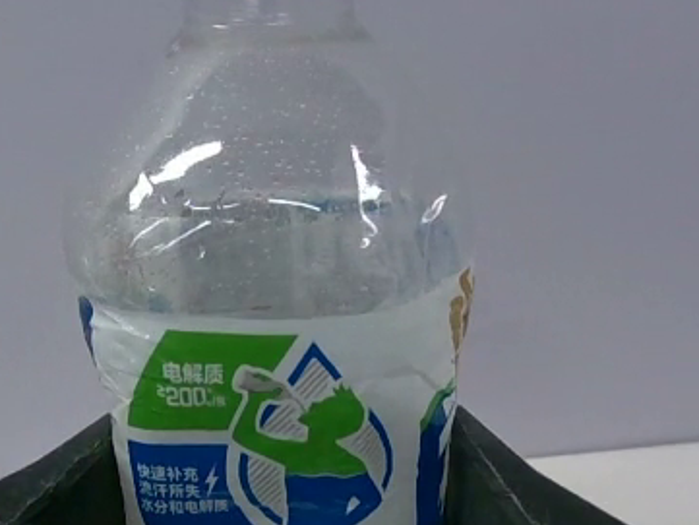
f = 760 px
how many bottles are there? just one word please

one

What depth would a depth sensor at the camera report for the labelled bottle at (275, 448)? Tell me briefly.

The distance between the lens and the labelled bottle at (275, 448) is 0.107 m.

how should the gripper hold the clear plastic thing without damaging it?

grip it gently around the sides, since thin plastic can crumple if squeezed too hard.

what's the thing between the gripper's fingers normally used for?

it's normally used for holding a drink.

